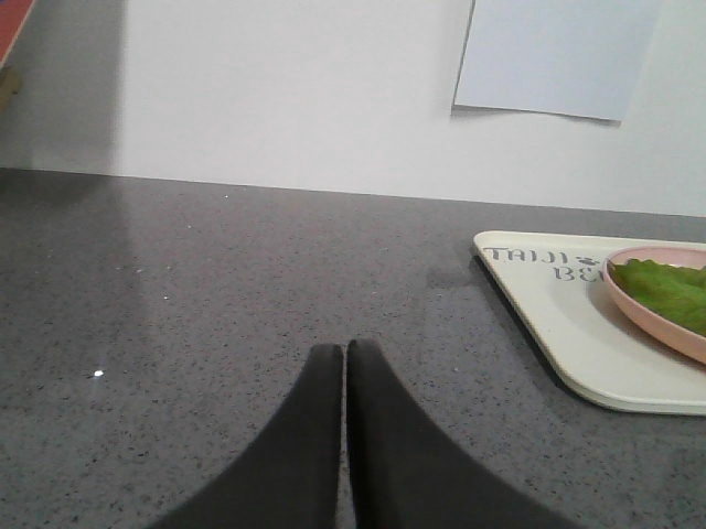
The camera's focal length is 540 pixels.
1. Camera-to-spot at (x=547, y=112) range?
I'd estimate 65.6 cm.
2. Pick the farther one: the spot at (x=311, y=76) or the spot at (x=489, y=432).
Looks like the spot at (x=311, y=76).
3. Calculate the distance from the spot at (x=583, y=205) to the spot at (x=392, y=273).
Straight line: 36.3 cm.
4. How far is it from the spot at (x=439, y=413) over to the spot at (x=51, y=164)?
I'd say 58.9 cm.
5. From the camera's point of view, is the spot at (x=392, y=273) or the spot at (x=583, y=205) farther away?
The spot at (x=583, y=205) is the farther one.
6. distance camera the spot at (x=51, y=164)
It's roughly 67.3 cm from the lens.
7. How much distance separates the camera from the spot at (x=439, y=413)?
28.9 cm or so.
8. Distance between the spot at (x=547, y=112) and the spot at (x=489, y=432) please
They're about 48.3 cm apart.
